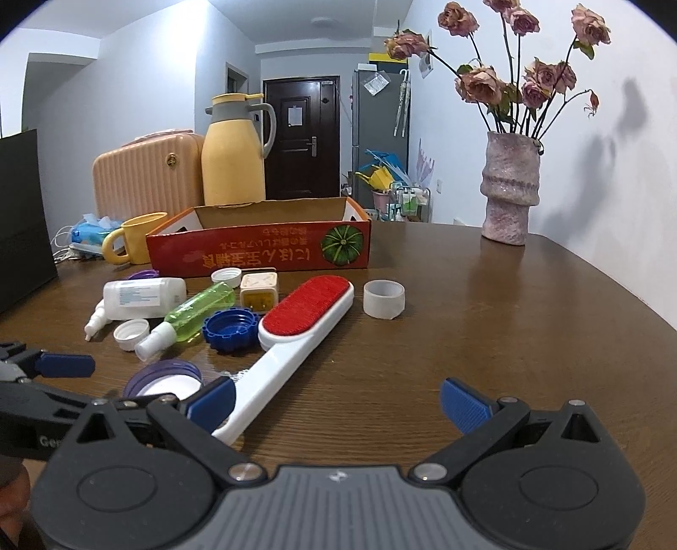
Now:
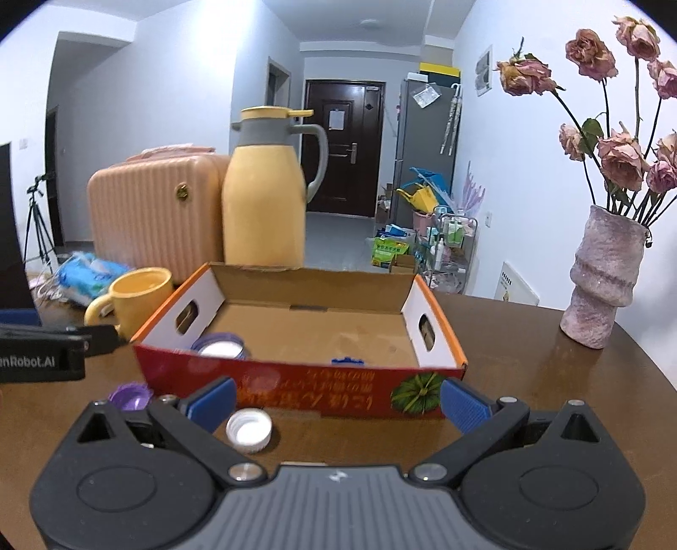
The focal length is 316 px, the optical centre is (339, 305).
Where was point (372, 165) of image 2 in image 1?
[333, 155]
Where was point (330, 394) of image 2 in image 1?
[280, 249]
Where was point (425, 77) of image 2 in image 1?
[374, 66]
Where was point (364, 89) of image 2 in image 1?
[320, 84]
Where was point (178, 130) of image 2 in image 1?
hidden
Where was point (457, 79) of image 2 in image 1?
[405, 65]
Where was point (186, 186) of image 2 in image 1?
[174, 155]
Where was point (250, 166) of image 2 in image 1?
[221, 136]
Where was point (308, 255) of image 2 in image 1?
hidden
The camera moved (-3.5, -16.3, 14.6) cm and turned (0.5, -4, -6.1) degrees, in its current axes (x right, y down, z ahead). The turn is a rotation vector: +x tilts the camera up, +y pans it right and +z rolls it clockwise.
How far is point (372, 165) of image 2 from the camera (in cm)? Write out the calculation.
In image 1: (333, 155)
Lens distortion: too large to triangulate
Depth by eye ≈ 421.1 cm
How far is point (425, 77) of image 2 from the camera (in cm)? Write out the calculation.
In image 1: (374, 66)
Lens distortion: too large to triangulate
Depth by eye ≈ 228.4 cm
